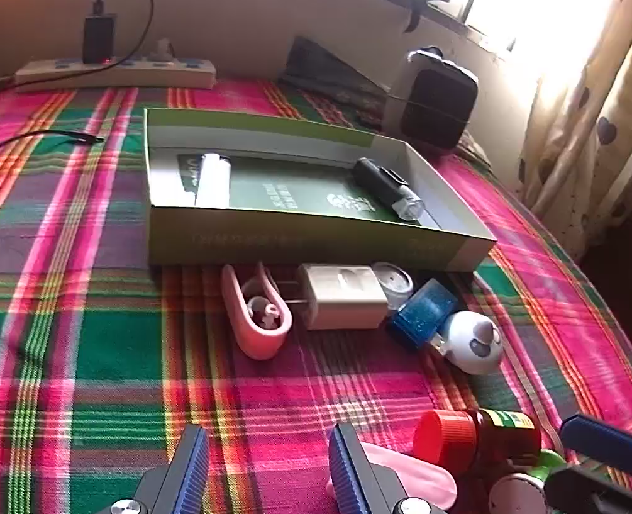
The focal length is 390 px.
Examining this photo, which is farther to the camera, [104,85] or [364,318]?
[104,85]

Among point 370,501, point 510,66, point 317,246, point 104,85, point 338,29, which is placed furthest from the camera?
point 510,66

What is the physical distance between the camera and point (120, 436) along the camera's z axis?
0.378 feet

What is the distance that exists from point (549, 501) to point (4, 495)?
0.20 meters

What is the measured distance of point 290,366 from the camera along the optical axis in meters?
0.17

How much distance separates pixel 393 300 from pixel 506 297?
0.452 feet

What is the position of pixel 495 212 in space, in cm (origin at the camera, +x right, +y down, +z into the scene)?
(21.6, -6.2, 43.4)

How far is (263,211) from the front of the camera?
0.18 meters

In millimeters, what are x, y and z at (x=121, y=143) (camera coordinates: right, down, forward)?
(-151, -99, 278)

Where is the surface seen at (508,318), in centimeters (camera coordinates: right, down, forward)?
(14.4, 3.9, 26.1)

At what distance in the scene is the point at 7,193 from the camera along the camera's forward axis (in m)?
0.20

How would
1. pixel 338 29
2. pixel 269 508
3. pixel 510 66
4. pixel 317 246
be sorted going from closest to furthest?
pixel 269 508 < pixel 317 246 < pixel 338 29 < pixel 510 66

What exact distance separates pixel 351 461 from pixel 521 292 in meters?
0.27

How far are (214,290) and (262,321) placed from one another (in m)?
0.03

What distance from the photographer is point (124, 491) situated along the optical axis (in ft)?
0.33

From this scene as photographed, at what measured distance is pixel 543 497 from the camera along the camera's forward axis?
0.11m

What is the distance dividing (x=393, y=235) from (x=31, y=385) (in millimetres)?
202

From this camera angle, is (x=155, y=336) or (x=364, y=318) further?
(x=364, y=318)

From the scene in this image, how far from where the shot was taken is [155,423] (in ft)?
0.41

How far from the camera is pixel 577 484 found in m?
0.10

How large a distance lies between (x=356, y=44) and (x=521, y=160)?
35.2 centimetres

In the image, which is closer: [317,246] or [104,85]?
[317,246]

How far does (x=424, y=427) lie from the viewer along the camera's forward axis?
5.76 inches
